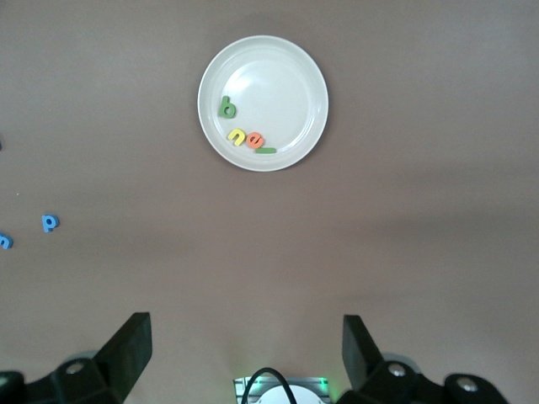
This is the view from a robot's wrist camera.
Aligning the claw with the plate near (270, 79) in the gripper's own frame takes 0.5in right and 8.3in up.
